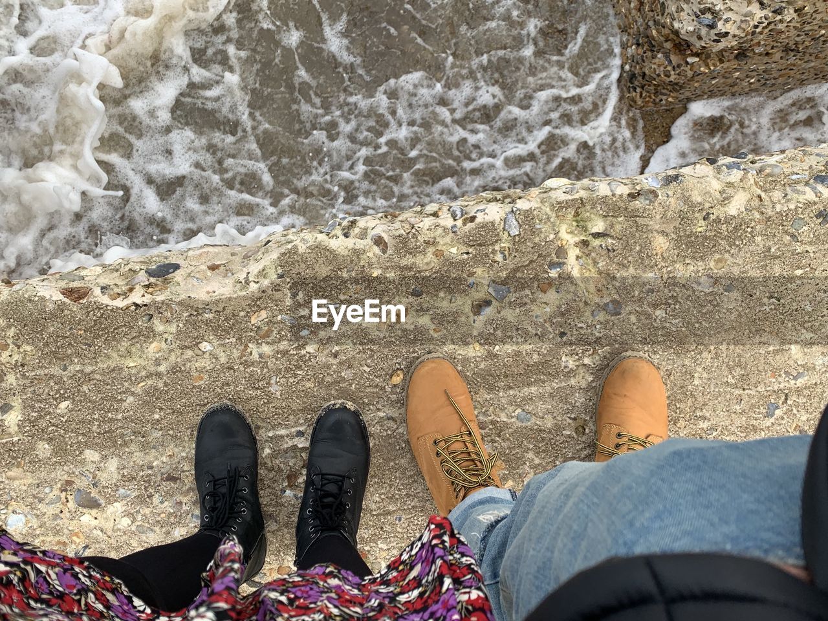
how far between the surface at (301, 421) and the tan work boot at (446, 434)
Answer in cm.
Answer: 21.6 centimetres
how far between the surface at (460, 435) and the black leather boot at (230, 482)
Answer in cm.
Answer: 34.0 centimetres
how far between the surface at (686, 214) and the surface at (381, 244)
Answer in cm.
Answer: 44.4 centimetres
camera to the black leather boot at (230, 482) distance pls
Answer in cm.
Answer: 91.9 centimetres
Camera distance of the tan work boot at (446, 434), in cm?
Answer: 94.4 centimetres
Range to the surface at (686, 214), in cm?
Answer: 93.2 centimetres
